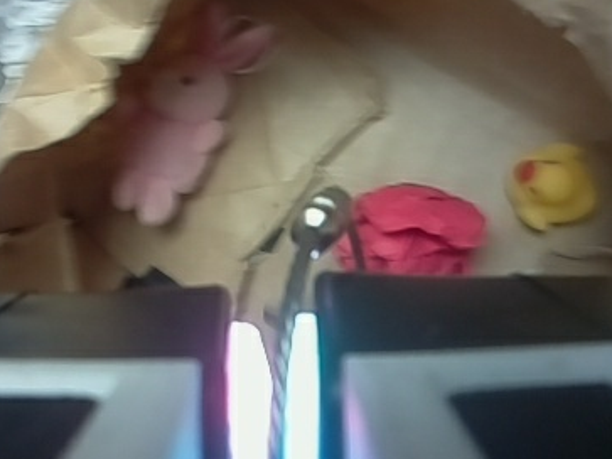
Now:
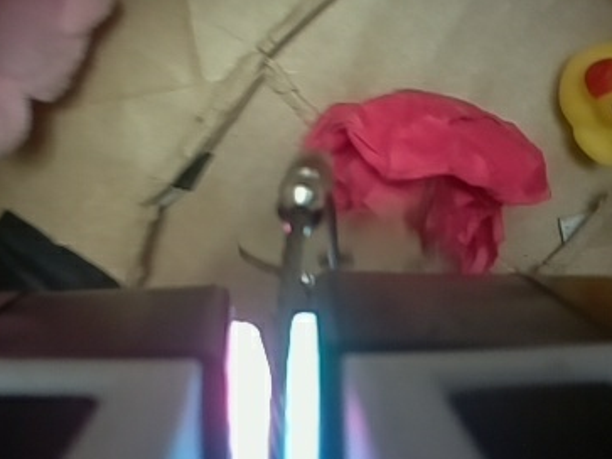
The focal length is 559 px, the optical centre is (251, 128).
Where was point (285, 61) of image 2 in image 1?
[330, 168]
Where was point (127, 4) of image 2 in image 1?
[234, 135]
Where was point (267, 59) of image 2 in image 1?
[317, 167]
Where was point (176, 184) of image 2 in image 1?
[262, 249]
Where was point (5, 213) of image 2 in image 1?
[152, 268]
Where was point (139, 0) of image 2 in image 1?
[241, 132]
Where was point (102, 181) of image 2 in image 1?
[214, 246]
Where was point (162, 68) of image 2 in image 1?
[254, 173]
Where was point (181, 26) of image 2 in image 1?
[265, 147]
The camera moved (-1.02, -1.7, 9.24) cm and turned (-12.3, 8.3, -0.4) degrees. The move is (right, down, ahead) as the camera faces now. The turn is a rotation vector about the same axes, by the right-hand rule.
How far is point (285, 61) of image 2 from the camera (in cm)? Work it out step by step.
Same point in image 1: (330, 168)
Lens distortion: small
Without the rotation = (330, 168) rotated by (12.3, -8.3, 0.4) degrees = (249, 48)
Parallax in x = 249 - 285 = -36 px
Pixels from centre = 249 - 251 = -2 px
Depth = (focal length * move right - pixels from centre * move ahead) / parallax = (559 * (-1.02) - (-2) * 9.24) / (-36) = (-570.18 - (-18.48)) / (-36) = -551.7 / (-36) = 15.3 cm
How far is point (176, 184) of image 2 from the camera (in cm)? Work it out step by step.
Same point in image 1: (262, 249)
Lens distortion: small
Without the rotation = (262, 249) rotated by (12.3, -8.3, 0.4) degrees = (181, 127)
Parallax in y = 127 - 184 = -57 px
Pixels from centre = 127 - 128 = -1 px
Depth = (focal length * move down - pixels from centre * move ahead) / parallax = (559 * (-1.7) - (-1) * 9.24) / (-57) = (-950.3 - (-9.24)) / (-57) = -941.06 / (-57) = 16.5 cm
